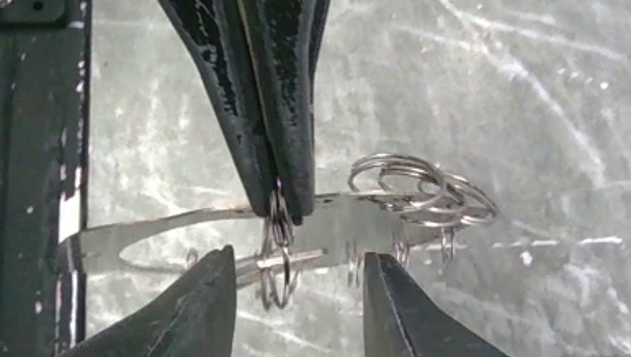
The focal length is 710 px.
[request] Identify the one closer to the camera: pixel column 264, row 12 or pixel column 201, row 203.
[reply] pixel column 264, row 12
